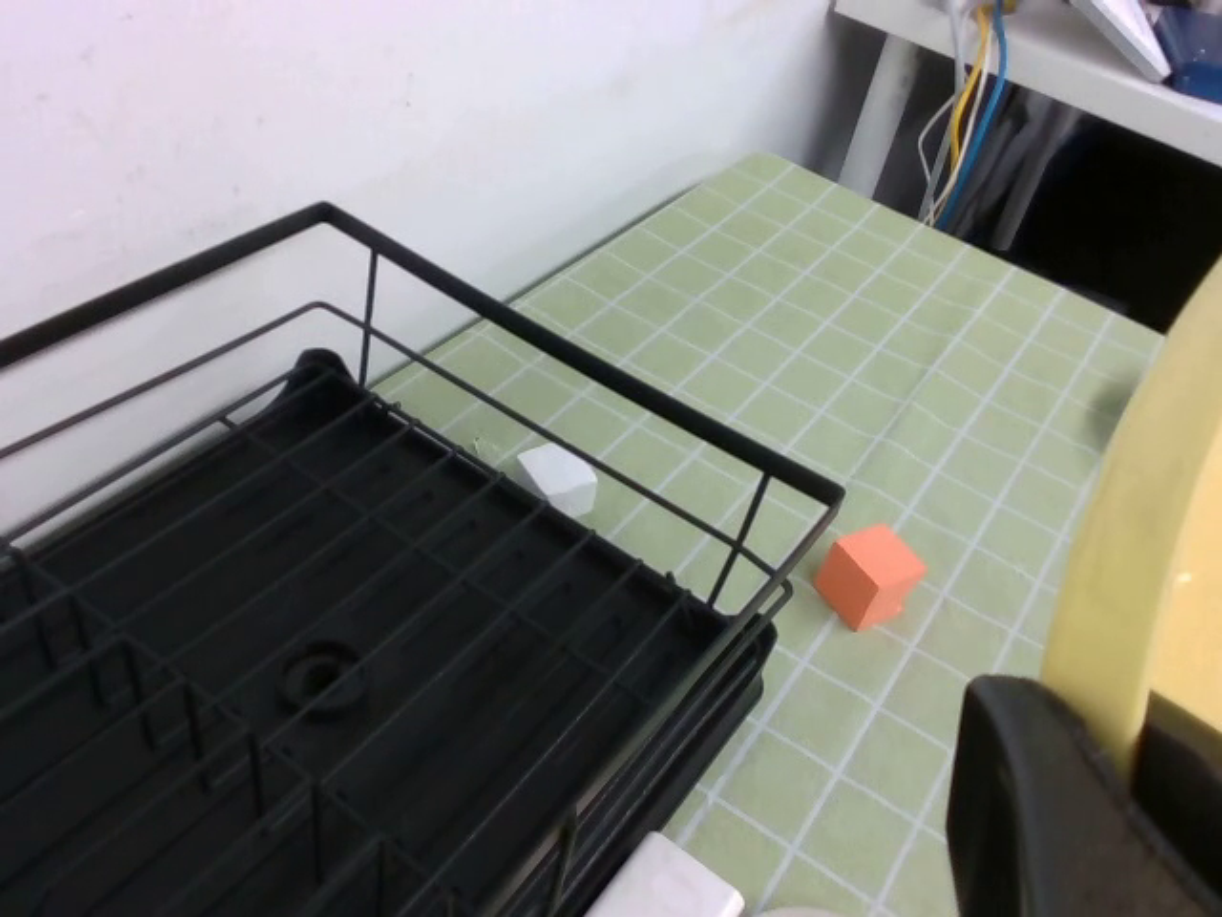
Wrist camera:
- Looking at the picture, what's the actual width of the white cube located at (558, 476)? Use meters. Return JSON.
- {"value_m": 0.048}
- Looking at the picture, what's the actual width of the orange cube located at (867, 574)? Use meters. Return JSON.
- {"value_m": 0.051}
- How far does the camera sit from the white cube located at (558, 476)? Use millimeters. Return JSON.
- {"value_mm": 607}
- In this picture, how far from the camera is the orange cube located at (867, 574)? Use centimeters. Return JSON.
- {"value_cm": 59.8}
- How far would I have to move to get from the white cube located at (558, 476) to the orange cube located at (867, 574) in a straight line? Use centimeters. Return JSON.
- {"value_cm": 16.9}
